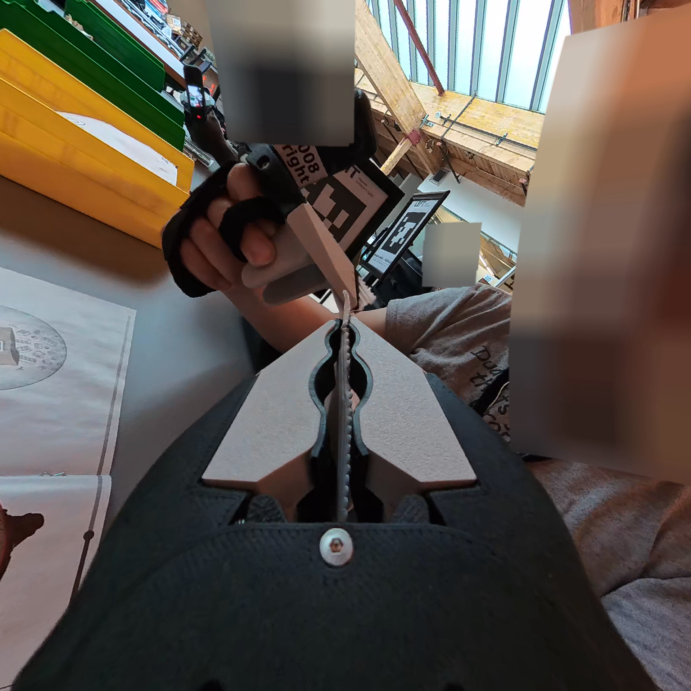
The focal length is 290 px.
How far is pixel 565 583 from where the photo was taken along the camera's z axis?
4.9 centimetres

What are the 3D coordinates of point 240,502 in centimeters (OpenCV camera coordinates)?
(-2.2, 3.3, 6.1)

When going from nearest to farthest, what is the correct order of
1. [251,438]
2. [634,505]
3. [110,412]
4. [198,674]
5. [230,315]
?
[198,674] < [251,438] < [110,412] < [634,505] < [230,315]

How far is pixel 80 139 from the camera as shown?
334 millimetres

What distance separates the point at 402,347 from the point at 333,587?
411mm

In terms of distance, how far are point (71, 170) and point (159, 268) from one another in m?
0.14

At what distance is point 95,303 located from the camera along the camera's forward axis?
0.30m

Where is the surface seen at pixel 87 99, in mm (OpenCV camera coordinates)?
(-395, -377, 444)

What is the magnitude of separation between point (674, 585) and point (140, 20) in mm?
4128

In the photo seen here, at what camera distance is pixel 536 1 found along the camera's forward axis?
14.181 feet

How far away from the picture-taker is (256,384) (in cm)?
9.2

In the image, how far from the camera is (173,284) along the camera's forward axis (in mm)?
413

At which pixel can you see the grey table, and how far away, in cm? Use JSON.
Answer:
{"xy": [179, 336], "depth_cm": 34.9}

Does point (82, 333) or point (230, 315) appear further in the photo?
point (230, 315)

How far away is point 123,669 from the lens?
38 mm

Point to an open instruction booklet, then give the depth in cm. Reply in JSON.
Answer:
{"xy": [56, 374], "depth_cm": 22.8}

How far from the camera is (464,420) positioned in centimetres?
7.9

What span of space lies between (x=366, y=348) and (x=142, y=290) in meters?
0.37

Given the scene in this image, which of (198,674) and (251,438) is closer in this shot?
(198,674)
